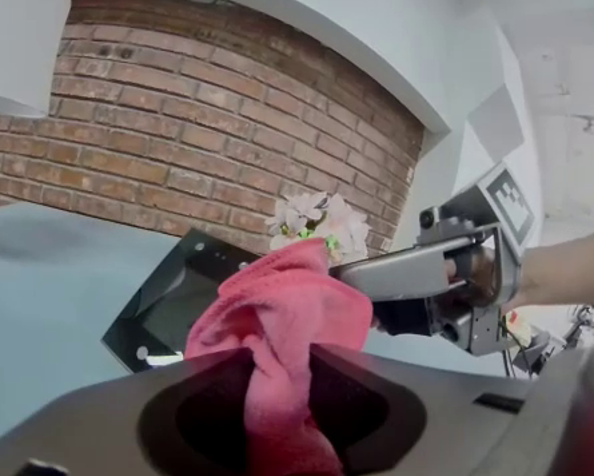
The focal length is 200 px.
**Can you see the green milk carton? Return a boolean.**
False

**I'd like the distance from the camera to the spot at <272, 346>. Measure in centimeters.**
7.4 cm.

